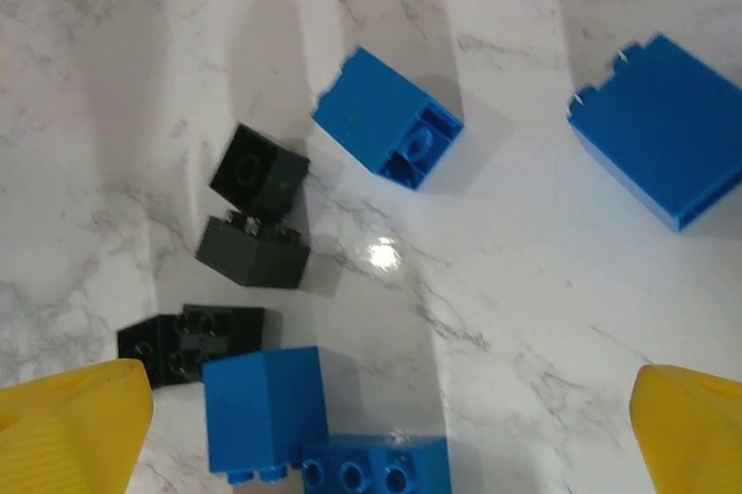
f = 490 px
### How far forward along the gripper's axis does the blue lego located at (669, 126) sit relative to the gripper's fingertips? (Unit: cm) No need to be exact. Don't use digits.
Five centimetres

### Relative move from jaws to the blue brick located at (265, 400)? (Unit: cm) No need to be exact. Don't use digits.
Left by four centimetres, then down by six centimetres, then forward by five centimetres

### need the TCP aimed at the blue lego located at (669, 126), camera frame up or down?
Up

